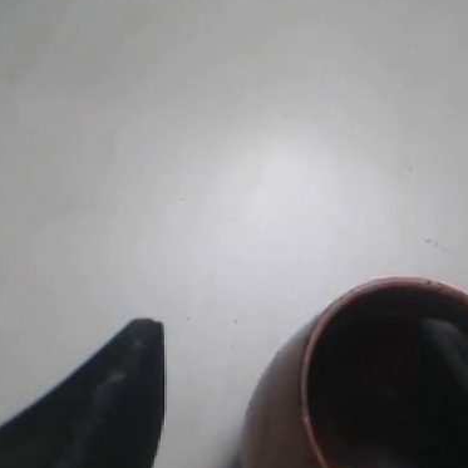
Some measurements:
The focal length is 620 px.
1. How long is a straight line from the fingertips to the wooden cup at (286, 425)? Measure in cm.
3.7 centimetres.
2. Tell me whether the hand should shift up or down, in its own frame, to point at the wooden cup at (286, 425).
Down.
